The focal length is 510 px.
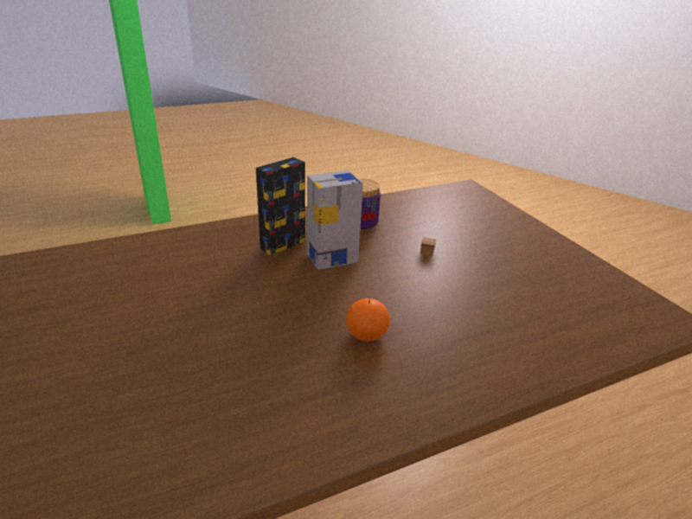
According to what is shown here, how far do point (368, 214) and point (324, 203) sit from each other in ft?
0.747

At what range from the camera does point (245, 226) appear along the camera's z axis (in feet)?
3.941

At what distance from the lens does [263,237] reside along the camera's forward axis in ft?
3.573

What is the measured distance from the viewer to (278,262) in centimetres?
107.2

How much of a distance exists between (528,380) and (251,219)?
28.55 inches

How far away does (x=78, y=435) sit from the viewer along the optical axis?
0.686 meters

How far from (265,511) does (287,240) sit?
0.606 metres

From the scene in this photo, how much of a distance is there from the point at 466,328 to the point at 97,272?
2.359 ft

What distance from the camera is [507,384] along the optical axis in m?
0.797

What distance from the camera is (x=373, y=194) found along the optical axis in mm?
1168

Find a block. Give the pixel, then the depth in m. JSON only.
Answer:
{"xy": [427, 246], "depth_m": 1.110}

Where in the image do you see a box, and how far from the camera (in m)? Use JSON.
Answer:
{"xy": [281, 204], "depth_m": 1.056}

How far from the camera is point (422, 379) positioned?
2.624 feet

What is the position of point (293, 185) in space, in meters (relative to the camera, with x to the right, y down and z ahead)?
(-0.108, -0.152, 1.058)

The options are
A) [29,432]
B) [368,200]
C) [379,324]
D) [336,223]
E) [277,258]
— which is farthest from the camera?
[368,200]

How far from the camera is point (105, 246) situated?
1.101 m

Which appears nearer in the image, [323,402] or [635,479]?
[323,402]

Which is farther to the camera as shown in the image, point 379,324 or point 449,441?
point 379,324

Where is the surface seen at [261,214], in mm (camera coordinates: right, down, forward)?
(-174, -94, 1061)
